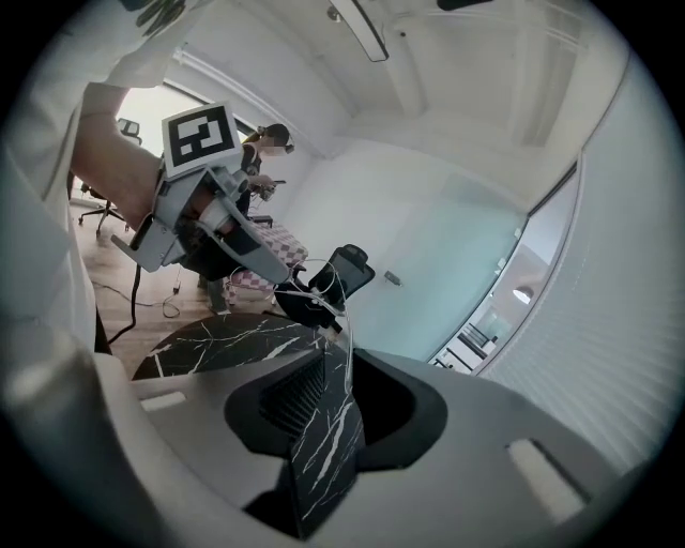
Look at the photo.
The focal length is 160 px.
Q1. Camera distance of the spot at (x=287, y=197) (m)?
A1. 2.66 meters

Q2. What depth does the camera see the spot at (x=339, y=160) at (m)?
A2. 2.25 meters

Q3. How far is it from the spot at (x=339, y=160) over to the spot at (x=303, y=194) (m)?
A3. 0.82 meters

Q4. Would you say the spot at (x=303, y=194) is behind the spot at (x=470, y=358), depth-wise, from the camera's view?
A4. yep

